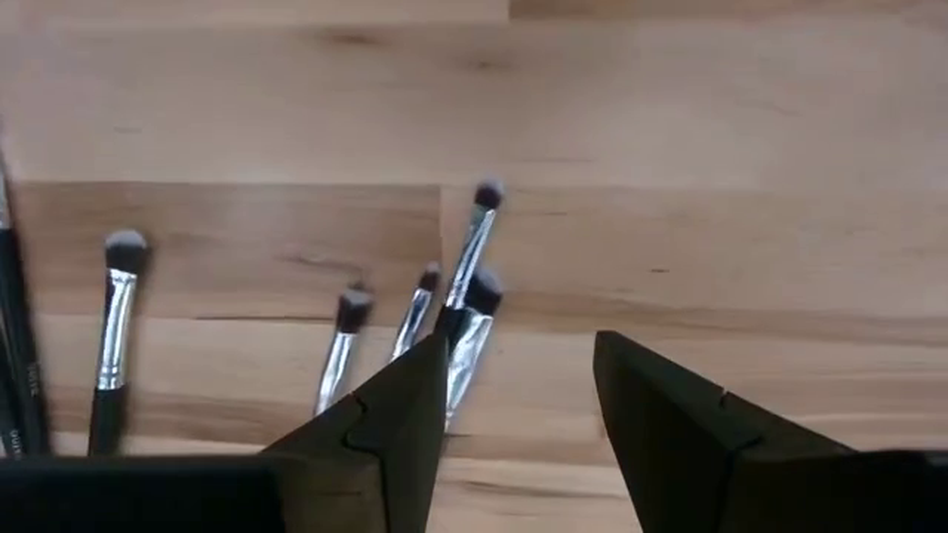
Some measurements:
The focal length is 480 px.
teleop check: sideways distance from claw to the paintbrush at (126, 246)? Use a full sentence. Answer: The left/right displacement of the paintbrush at (126, 246) relative to the tool tip is 12.4 cm to the left.
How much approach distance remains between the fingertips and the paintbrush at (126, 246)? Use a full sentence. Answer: The paintbrush at (126, 246) lies ahead of the gripper tips, along the gripper axis, by 4.7 cm.
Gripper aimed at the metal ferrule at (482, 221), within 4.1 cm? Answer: yes
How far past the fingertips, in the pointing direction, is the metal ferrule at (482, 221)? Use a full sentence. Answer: Along the gripper's pointing direction, the metal ferrule at (482, 221) lies ahead of the fingertips by 4.0 cm.
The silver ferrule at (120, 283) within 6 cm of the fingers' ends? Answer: no
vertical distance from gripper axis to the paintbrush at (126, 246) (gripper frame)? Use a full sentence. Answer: Seen from the wrist camera, the paintbrush at (126, 246) sits off the gripper axis vertically, at 0.9 cm up.
